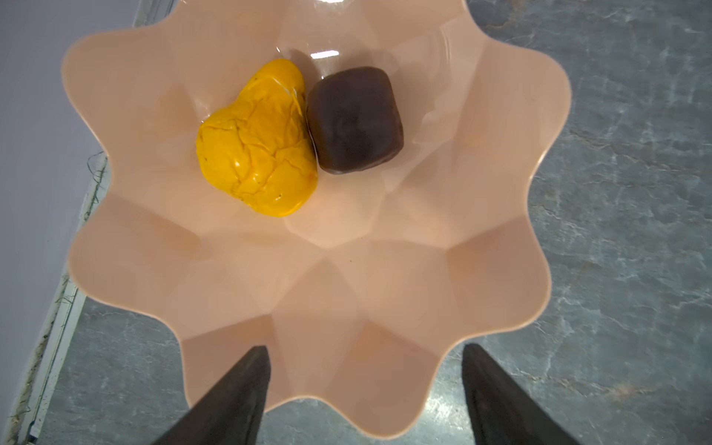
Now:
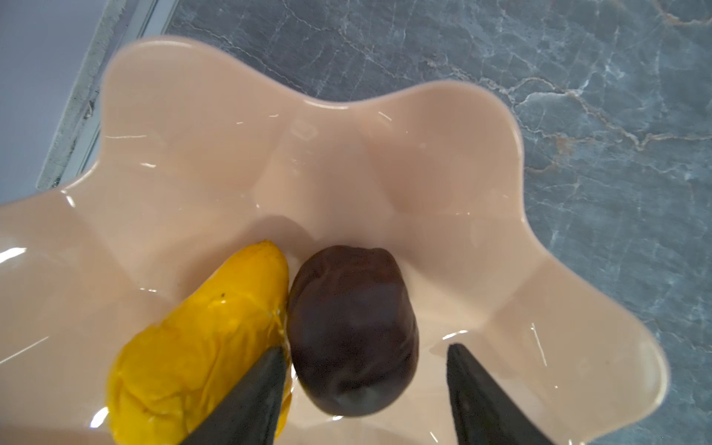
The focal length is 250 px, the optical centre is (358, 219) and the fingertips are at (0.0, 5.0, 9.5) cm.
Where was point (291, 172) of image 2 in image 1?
[305, 29]
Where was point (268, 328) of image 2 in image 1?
[290, 108]
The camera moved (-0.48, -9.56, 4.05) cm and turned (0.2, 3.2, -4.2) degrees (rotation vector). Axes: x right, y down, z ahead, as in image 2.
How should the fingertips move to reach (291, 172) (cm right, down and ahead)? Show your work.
Match in image 1: (305, 29)
Lens distortion: small, but non-square pixels can throw off triangulation
Depth ≈ 10.4 cm
Right of the camera ≈ -2.8 cm
Down from the camera ≈ -1.8 cm
From the fingertips = (right, down, depth) - fingertips = (-2.8, -1.8, 10.4) - (0.0, 5.0, 9.5) = (-2.8, -6.8, 0.9) cm
Would closing now pinch that exact spot? no
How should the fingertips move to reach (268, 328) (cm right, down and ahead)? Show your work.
Match in image 1: (290, 108)
Lens distortion: small, but non-square pixels can throw off triangulation
Depth ≈ 9.3 cm
Right of the camera ≈ -3.3 cm
Down from the camera ≈ 3.8 cm
From the fingertips = (right, down, depth) - fingertips = (-3.3, 3.8, 9.3) - (0.0, 5.0, 9.5) = (-3.3, -1.2, -0.2) cm
Would closing now pinch that exact spot? maybe
